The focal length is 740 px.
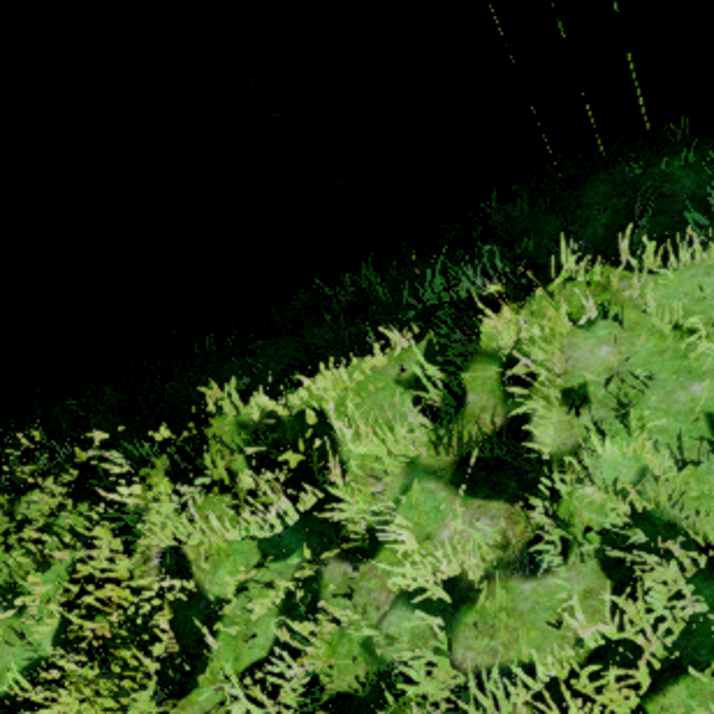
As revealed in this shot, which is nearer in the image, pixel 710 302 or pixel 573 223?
pixel 710 302

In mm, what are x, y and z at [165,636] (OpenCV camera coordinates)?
(-834, 1242, 3281)

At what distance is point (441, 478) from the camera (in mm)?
2986

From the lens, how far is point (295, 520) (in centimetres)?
328

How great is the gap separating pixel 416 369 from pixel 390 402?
295mm

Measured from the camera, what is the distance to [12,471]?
4.57 meters

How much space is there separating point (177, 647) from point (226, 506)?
0.68 m

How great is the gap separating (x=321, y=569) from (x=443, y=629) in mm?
666

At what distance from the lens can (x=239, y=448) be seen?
146 inches

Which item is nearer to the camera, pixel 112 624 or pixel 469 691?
pixel 469 691

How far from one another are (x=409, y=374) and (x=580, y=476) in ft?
3.42

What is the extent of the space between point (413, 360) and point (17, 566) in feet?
8.02

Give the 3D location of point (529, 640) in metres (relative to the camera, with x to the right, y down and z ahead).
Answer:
(0.59, 0.98, 2.38)

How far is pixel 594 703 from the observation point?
214 centimetres

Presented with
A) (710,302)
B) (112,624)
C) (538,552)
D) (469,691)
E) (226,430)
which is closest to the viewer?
(469,691)

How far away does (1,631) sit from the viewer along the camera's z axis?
12.8ft

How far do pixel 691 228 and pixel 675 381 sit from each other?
736 millimetres

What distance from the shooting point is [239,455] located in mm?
3717

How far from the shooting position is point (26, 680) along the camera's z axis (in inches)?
143

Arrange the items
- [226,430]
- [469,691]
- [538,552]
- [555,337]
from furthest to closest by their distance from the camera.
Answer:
1. [226,430]
2. [555,337]
3. [538,552]
4. [469,691]

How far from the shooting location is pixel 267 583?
314cm

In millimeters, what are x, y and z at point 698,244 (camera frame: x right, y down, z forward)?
(1346, -438, 2862)

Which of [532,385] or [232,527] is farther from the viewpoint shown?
[232,527]
